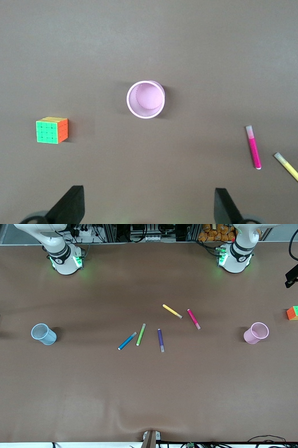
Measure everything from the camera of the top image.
The distance separating the point at (x=79, y=56) and the pale pink cup at (x=145, y=99) is roughly 21.6 cm.
In this image, the depth of the pale pink cup at (x=145, y=99) is roughly 61.3 cm.
Taking depth into account, the point at (x=65, y=77) and the point at (x=70, y=77) are 1.3 cm apart.
The point at (x=65, y=77) sits 63.9 cm from the camera.
The depth at the point at (x=79, y=56) is 62.4 cm.
The distance from the camera to the point at (x=70, y=77) is 63.8 cm.
